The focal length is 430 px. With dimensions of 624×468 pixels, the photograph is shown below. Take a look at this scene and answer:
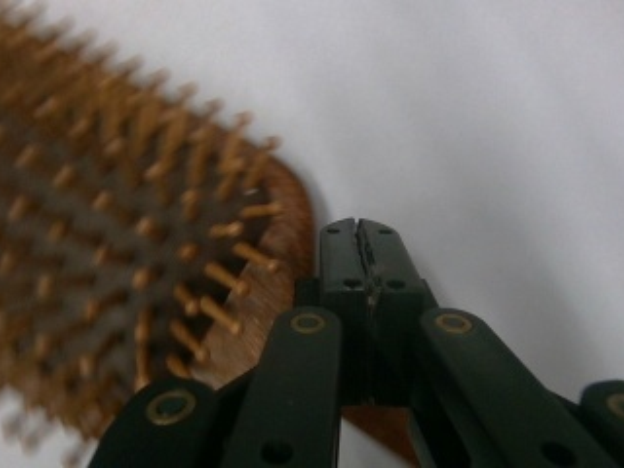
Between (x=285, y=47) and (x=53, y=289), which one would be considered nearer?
(x=53, y=289)

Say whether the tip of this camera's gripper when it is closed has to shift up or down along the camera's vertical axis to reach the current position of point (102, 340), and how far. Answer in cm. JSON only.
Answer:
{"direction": "down", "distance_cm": 1.8}

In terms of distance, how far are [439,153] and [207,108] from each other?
7.0 centimetres

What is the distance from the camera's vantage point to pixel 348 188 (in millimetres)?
122

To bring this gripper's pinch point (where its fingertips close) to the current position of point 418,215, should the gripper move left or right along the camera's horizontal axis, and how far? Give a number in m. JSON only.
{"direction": "right", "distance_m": 0.021}

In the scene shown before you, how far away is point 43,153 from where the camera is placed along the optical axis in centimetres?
9.9

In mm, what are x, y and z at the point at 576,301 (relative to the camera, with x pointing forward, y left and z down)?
(116, -73, 19)

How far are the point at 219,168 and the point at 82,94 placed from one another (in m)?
0.039

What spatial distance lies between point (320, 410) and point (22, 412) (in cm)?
8.2

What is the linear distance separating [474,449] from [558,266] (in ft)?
0.277

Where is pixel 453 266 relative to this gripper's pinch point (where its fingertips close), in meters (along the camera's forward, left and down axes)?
(0.006, -0.030, 0.003)

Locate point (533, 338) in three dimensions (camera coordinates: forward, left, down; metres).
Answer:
(0.114, -0.060, 0.028)

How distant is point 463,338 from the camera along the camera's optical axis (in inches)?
2.60

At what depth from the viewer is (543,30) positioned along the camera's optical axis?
13.0 centimetres

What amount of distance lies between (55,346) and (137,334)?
0.019m

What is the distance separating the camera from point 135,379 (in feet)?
0.311

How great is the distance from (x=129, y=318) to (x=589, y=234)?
0.406 ft

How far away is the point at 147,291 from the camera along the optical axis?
9.6 centimetres

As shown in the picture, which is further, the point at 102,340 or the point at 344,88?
the point at 344,88

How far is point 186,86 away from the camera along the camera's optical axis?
0.127 m

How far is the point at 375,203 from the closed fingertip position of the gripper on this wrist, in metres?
0.020

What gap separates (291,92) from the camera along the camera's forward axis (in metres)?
0.127

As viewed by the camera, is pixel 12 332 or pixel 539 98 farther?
pixel 539 98

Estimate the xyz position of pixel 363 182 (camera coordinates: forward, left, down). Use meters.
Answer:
(0.122, -0.015, -0.015)

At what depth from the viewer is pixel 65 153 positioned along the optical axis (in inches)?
3.90
